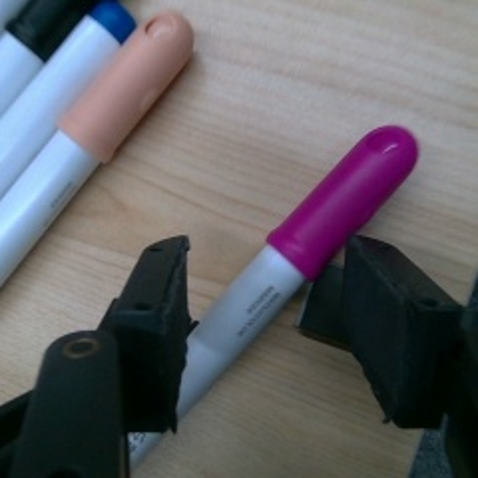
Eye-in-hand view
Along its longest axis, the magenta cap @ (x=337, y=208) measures 46 mm.
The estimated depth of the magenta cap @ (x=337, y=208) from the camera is 115 mm.
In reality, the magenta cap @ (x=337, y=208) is 16 mm wide.
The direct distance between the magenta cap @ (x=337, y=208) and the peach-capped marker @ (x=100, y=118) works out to 70 mm.
